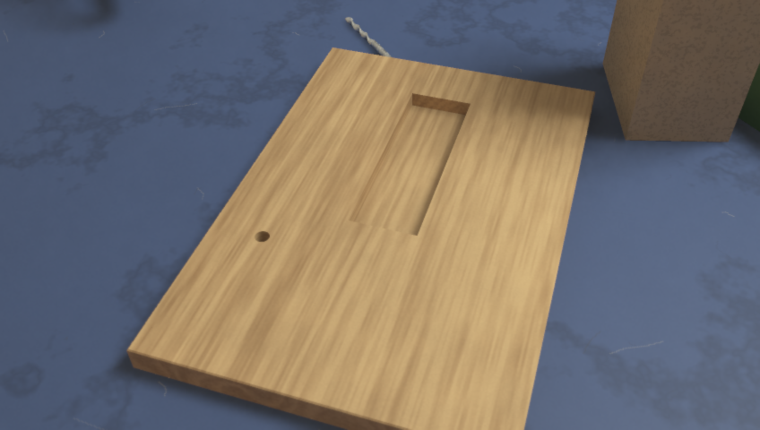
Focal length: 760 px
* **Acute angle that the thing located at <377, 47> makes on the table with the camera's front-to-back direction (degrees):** 28 degrees
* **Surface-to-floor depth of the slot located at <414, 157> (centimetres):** 0.7 centimeters
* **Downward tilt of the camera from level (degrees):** 44 degrees
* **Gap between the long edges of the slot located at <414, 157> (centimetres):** 2.8 centimeters
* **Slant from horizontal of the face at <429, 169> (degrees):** 0 degrees
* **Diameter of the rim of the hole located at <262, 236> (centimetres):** 0.6 centimeters
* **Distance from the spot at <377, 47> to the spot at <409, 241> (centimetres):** 15.0 centimeters
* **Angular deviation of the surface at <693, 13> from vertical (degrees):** 0 degrees
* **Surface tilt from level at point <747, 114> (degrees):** 90 degrees
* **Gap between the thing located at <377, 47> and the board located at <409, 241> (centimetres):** 0.5 centimeters
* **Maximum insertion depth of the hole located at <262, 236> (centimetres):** 0.5 centimeters
